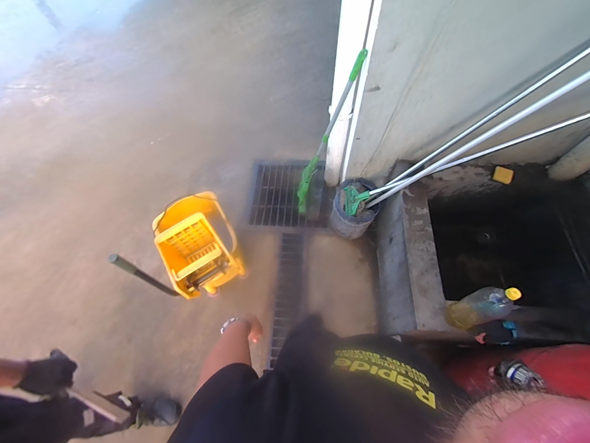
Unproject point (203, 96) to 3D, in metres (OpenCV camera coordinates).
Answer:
(-0.834, -1.140, 2.330)

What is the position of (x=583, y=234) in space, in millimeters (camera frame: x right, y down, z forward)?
(1224, 55, 1082)

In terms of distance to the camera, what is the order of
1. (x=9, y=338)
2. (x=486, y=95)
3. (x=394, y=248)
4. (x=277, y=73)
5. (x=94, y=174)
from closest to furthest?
(x=486, y=95) → (x=394, y=248) → (x=9, y=338) → (x=94, y=174) → (x=277, y=73)

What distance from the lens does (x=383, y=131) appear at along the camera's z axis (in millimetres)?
1164

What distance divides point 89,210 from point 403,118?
2.172 meters

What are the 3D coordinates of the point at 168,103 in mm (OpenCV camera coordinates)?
(-1163, -1084, 2344)

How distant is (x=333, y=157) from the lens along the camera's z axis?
158.7 centimetres

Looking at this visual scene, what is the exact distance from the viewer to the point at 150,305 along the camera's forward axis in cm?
160.8

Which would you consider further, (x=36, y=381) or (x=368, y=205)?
(x=368, y=205)

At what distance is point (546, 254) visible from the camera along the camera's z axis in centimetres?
123.5

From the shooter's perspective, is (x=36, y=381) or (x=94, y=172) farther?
(x=94, y=172)

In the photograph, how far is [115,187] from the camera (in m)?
1.989

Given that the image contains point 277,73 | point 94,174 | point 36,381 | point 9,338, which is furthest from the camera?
point 277,73

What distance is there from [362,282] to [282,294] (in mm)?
494

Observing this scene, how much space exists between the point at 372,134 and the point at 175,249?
3.408 feet

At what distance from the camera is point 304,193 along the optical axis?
5.488 ft

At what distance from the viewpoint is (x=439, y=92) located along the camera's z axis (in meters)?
0.998

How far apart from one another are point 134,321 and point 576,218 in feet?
7.691

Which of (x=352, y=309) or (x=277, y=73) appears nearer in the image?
(x=352, y=309)

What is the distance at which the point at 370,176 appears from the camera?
1465 millimetres

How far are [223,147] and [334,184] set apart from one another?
3.100 feet

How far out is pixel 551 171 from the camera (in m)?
1.226

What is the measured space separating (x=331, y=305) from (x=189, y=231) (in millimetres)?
939
